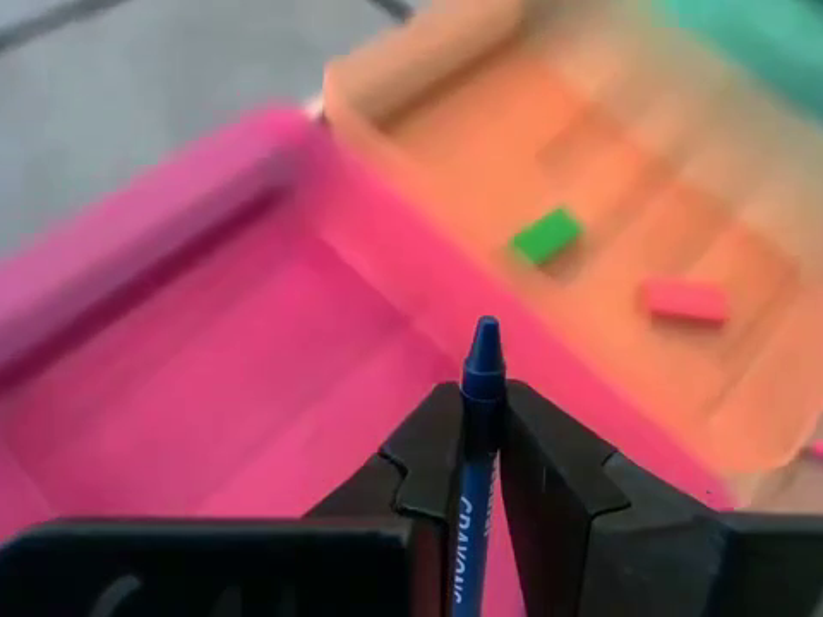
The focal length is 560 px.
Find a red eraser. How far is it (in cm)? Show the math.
Location: (684, 304)
Endpoints: (642, 293), (730, 309)
Span in the image = sqrt((730 - 642)^2 + (309 - 293)^2) = 89 px
Real span ≈ 4.9 cm
Distance = focal length * real span / span in the image = 560 * 4.9 / 89 = 30.8 cm
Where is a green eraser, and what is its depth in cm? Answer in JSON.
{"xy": [544, 235], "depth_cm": 30.0}
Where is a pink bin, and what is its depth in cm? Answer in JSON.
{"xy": [194, 362], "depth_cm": 25.3}
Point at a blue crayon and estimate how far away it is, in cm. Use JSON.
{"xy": [482, 367], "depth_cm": 9.6}
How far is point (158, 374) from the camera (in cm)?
24.8
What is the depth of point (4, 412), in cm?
23.2
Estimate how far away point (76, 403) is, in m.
0.24
